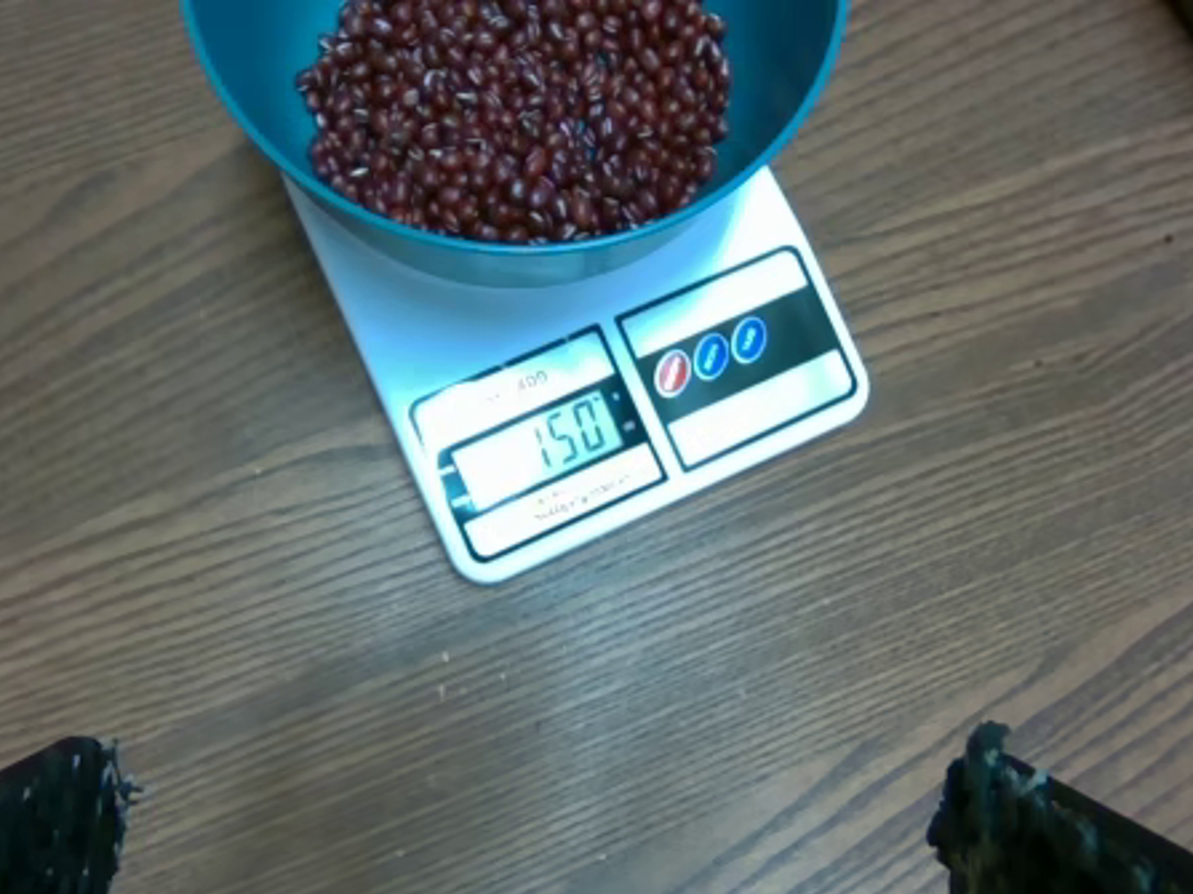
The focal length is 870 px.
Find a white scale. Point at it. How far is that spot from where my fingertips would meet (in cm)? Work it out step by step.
Where the fingertips would meet: at (537, 789), depth: about 9.5 cm
White scale: at (585, 396), depth: about 28.1 cm
Ahead = object depth - fingertip depth = 28.1 - 9.5 = 18.6 cm
Right of the fingertips: about 1.4 cm
Down from the fingertips: about -6.2 cm
Straight-line distance = sqrt(ahead^2 + right^2 + down^2) = sqrt(18.6^2 + 1.4^2 + (-6.2)^2) = 19.7 cm
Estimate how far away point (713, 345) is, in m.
0.29
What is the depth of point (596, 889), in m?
0.27
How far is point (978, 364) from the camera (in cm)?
31.3
